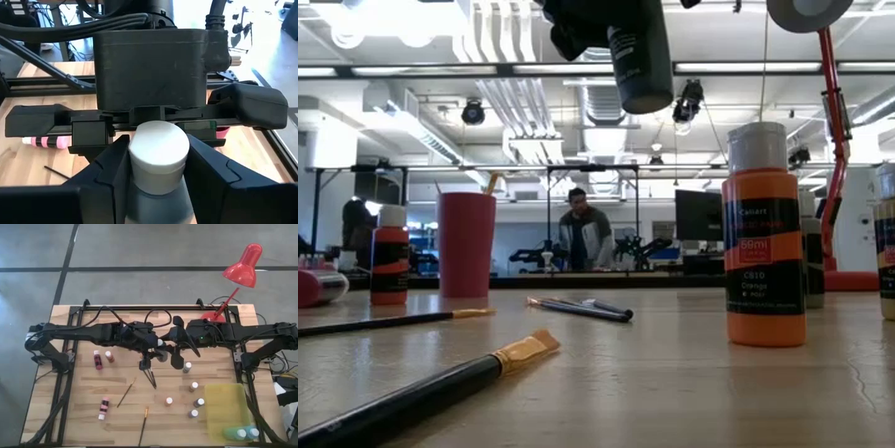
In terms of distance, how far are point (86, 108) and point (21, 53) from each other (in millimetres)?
216

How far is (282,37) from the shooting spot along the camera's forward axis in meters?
3.130

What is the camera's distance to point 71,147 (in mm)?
125

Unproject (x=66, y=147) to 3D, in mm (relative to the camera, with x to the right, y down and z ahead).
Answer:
(-200, 84, 478)

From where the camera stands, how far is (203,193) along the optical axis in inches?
3.18

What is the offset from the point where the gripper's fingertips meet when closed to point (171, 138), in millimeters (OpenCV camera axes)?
(4, -6, -20)

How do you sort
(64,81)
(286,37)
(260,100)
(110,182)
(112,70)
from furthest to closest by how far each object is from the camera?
(286,37) → (64,81) → (260,100) → (112,70) → (110,182)

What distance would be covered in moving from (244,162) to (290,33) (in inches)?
139.74

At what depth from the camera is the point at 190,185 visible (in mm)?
92

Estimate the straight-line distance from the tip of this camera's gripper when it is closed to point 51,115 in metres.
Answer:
0.071

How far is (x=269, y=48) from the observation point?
286.0cm

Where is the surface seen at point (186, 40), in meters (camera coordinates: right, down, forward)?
(0.015, -0.029, 0.083)

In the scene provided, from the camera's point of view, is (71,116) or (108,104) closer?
(108,104)

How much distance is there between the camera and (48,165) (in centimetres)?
44.5

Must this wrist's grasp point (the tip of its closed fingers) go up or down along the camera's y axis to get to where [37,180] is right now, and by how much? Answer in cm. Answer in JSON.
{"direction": "down", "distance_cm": 12.8}

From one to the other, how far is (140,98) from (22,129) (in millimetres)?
86

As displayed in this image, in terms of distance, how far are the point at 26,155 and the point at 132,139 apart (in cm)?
47.2

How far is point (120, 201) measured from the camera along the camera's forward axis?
7.4 cm

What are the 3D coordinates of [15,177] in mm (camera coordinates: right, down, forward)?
(-286, 141, 420)

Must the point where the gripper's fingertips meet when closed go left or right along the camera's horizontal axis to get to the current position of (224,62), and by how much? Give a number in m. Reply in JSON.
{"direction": "right", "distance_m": 0.026}

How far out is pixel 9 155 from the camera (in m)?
0.455

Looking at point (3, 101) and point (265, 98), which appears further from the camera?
point (3, 101)

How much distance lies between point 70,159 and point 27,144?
4.67 inches

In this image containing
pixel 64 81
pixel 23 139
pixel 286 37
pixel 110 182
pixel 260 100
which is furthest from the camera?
pixel 286 37

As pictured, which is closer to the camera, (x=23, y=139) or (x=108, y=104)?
(x=108, y=104)

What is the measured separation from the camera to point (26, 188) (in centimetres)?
3.5

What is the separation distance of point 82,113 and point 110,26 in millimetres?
69
